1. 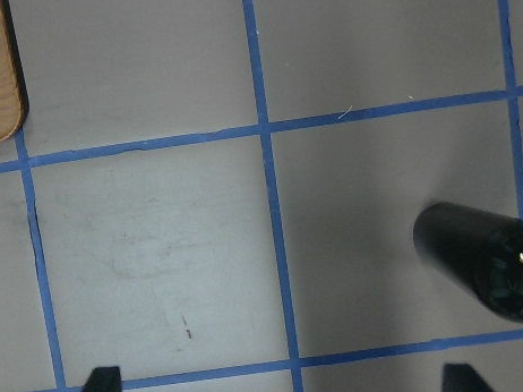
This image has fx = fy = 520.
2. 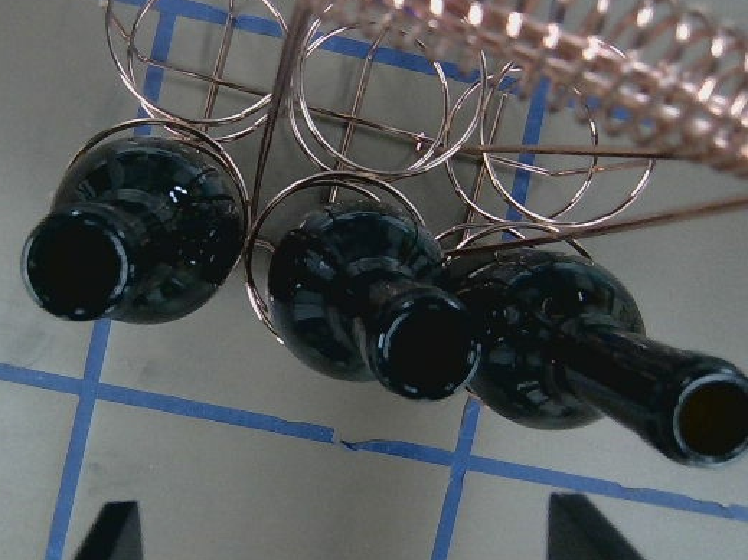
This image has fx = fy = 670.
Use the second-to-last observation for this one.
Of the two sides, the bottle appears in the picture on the right.
